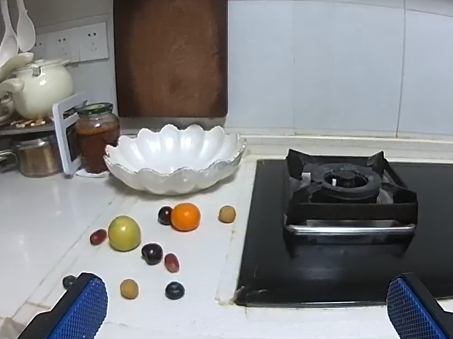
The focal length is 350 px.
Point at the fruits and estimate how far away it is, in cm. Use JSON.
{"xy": [124, 233], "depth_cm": 44.6}
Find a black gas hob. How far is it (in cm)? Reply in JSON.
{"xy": [410, 218], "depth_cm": 47.5}
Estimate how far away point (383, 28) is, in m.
0.683
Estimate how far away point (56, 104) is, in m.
0.630
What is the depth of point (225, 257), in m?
0.450
